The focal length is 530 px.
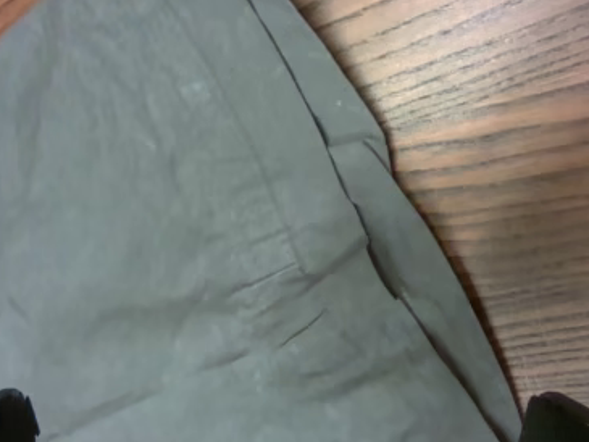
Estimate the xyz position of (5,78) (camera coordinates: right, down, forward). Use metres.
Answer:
(-0.151, -0.075, 0.268)

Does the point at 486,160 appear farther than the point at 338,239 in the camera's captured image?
No

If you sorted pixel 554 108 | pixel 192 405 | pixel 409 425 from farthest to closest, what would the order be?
pixel 192 405 → pixel 409 425 → pixel 554 108

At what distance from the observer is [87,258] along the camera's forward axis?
0.28 metres

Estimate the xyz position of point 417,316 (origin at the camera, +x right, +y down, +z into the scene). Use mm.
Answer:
(52, 41, 223)

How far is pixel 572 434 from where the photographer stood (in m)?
0.08

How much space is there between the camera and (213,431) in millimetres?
275

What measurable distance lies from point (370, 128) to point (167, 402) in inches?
7.18

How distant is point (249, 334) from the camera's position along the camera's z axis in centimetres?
25.3

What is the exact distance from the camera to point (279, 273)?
9.42 inches

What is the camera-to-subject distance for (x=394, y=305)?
0.22 metres

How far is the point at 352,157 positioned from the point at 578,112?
8.2 cm

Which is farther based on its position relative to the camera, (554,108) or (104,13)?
(104,13)

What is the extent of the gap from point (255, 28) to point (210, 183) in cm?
7.1

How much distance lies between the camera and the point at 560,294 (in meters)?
0.20

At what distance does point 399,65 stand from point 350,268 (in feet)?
0.28

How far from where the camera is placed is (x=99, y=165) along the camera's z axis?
10.25 inches

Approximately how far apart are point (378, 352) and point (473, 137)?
0.328ft

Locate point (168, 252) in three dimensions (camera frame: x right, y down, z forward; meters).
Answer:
(-0.062, 0.016, 0.258)

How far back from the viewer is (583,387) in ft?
0.68

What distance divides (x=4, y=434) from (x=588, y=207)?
0.19 metres

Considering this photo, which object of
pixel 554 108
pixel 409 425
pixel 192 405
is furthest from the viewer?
pixel 192 405

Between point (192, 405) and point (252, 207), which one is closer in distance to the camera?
point (252, 207)
